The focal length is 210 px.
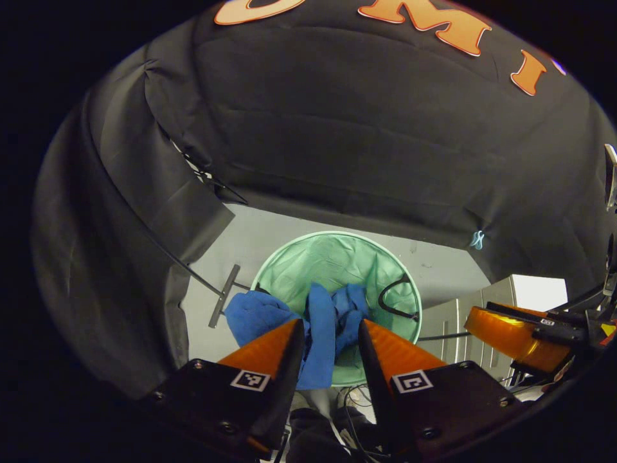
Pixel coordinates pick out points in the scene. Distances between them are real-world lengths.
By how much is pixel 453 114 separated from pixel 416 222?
645 mm

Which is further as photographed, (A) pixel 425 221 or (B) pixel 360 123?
(A) pixel 425 221

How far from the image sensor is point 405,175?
26.68 inches

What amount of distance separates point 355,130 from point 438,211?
0.576 m

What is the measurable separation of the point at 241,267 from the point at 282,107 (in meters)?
0.700

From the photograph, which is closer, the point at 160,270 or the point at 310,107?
the point at 310,107

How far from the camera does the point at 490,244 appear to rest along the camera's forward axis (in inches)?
34.65

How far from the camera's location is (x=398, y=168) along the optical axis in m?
0.660

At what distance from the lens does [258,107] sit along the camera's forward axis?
53.3 centimetres

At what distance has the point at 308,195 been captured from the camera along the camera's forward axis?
88.4 cm

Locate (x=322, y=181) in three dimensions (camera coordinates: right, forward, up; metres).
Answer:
(0.051, 0.794, 0.228)

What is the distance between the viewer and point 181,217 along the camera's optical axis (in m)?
0.748

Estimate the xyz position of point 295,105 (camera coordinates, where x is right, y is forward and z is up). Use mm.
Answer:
(-52, 515, 434)

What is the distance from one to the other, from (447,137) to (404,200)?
14.77 inches

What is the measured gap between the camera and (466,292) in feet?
3.094

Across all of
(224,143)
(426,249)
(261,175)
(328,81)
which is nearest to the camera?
(328,81)

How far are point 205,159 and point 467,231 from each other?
1.364 metres

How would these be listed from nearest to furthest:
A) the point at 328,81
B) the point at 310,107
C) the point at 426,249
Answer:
the point at 328,81
the point at 310,107
the point at 426,249

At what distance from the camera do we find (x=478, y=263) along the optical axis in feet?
3.404

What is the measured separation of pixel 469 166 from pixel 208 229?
1.134 meters

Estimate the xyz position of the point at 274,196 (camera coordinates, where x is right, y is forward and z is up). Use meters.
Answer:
(-0.161, 0.925, 0.182)

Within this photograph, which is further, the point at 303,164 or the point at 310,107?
the point at 303,164

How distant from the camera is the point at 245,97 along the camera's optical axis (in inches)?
19.57
